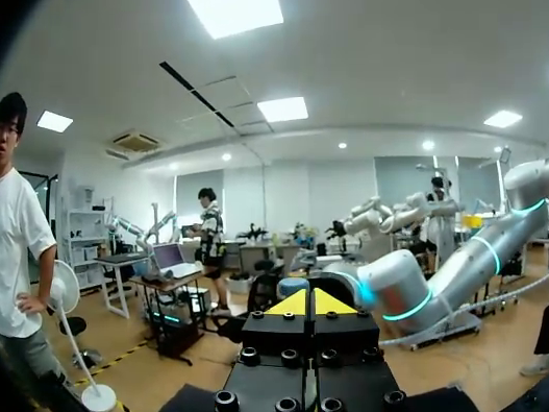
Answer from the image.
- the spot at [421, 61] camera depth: 1.47 m
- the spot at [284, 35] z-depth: 1.43 m
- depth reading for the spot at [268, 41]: 1.49 m
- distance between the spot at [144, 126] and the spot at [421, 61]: 3.65 m
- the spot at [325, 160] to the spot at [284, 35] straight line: 3.65 m
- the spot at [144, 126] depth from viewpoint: 2.79 m
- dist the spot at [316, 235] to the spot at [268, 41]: 3.24 m
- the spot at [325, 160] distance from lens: 4.88 m
